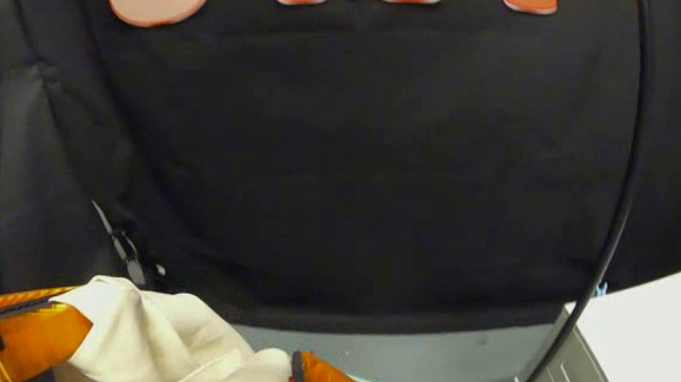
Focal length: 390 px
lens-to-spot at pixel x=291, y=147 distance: 34.5 in
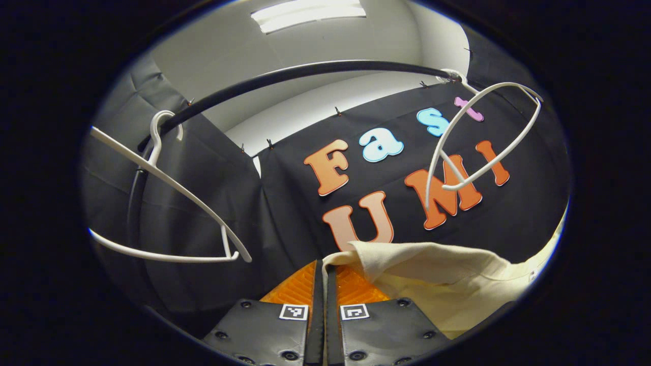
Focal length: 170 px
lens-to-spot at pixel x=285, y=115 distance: 63.4 in
